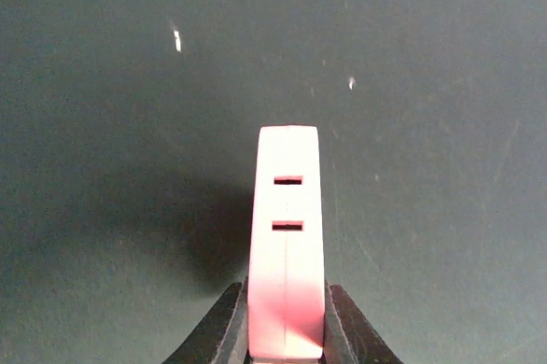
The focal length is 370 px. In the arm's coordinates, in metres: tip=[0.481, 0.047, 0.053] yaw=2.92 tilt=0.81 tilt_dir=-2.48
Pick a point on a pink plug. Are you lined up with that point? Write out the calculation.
Pink plug: pixel (285, 230)
Spot straight below the gripper: (216, 282)
Offset right in the image ≈ -0.008 m (measured in the arm's xy plane; from this camera angle, the point appears right of the landing spot)
Offset up in the image ≈ 0.019 m
Image right, in the arm's axes = (cos(yaw), sin(yaw)) = (cos(2.92), sin(2.92)) = (-0.976, 0.220)
Image up, in the arm's axes = (-sin(yaw), cos(yaw)) = (-0.220, -0.976)
Move = offset right · image right + offset up · image up = -0.008 · (-0.976, 0.220) + 0.019 · (-0.220, -0.976) = (0.004, -0.020) m
Goal = tip + move = (0.481, 0.047) + (0.004, -0.020) = (0.485, 0.027) m
Distance to move = √(0.004² + (-0.020)²) = 0.02040 m
Lined up (within 0.02 m)? 0.02040 ≥ 0.02, so no
